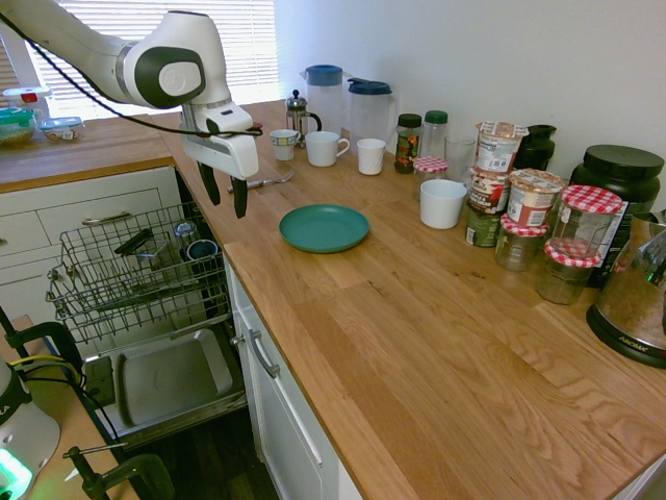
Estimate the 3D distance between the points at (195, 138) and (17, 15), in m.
0.313
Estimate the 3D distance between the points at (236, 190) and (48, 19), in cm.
35.2
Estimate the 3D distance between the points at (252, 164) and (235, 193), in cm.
8.2
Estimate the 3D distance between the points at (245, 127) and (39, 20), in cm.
29.7
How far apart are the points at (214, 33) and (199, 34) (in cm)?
3.1
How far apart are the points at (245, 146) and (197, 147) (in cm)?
13.9
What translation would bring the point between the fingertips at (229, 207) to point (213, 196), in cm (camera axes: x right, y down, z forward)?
-3.5, -2.5, 0.9
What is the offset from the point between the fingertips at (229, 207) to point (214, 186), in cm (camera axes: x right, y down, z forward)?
-3.1, -4.3, 0.3
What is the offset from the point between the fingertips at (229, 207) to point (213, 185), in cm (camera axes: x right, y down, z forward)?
-3.2, -4.5, 0.0
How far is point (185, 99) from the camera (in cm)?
61.5
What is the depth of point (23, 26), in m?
0.512
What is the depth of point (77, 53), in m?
0.584
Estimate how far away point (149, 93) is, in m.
0.576
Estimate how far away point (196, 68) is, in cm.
60.8
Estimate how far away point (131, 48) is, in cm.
57.1
